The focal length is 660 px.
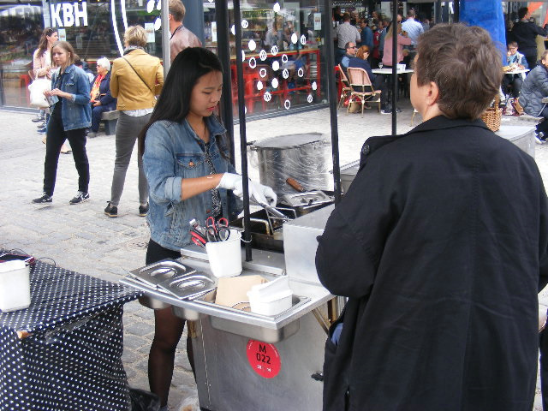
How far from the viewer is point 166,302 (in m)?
2.39

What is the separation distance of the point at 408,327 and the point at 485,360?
0.22 meters

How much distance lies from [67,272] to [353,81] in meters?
10.1

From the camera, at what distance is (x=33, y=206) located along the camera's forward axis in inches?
274

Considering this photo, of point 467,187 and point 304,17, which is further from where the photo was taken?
point 304,17

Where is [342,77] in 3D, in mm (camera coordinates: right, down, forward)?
(1313, -2438, 12586)

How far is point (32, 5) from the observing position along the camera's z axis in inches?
517

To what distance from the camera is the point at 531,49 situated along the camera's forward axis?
13.5 meters

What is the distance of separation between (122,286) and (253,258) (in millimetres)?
528

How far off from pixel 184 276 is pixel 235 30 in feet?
3.39

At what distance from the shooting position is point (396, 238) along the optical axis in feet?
5.28

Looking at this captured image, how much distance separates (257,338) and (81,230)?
14.0ft

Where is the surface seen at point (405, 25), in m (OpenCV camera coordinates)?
(2.58, -3.53, 12.96)

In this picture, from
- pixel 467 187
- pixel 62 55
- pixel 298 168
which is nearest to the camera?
pixel 467 187

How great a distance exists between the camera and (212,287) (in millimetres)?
2447

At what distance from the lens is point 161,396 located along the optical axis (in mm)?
2957

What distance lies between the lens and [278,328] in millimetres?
2115

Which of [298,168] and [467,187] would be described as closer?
[467,187]

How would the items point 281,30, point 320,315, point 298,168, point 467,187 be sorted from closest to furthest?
point 467,187
point 320,315
point 298,168
point 281,30

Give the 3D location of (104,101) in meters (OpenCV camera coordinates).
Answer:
(-2.72, -1.67, 10.58)

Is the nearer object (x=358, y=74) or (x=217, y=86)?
(x=217, y=86)

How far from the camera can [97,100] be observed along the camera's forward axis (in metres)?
10.6

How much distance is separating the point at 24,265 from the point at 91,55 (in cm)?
1076
